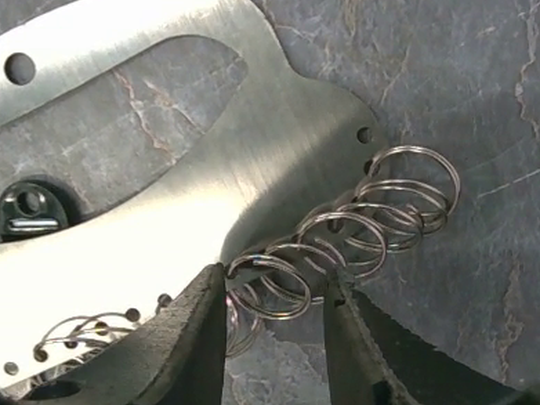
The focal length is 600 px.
**Question:** distance the spot at (206, 311) and the spot at (109, 256)
A) 20.2 cm
B) 6.3 cm
C) 11.3 cm
D) 3.5 cm
**Answer:** B

**Question:** Nearer to camera: the spot at (426, 4), or the spot at (109, 256)?
A) the spot at (426, 4)
B) the spot at (109, 256)
**Answer:** A

**Question:** How far into the scene is the spot at (149, 181), counting from the camera?
A) 29.4 cm
B) 53.7 cm
C) 8.8 cm
D) 16.1 cm
**Answer:** D

**Question:** Camera-to-spot at (206, 311) range?
A) 11.2 cm
B) 16.4 cm
C) 7.7 cm
D) 23.9 cm
**Answer:** A

**Question:** Estimate the distance from the camera to the spot at (275, 212).
A) 23.3 cm
B) 33.8 cm
C) 49.2 cm
D) 16.0 cm
**Answer:** D

**Question:** In this picture, how far from the camera is the spot at (504, 129)?
A) 46.8 cm
B) 15.0 cm
C) 21.9 cm
D) 32.0 cm
**Answer:** B

**Question:** Would you say the spot at (499, 112) sits under 30 cm away from the camera?
A) No
B) Yes
**Answer:** B

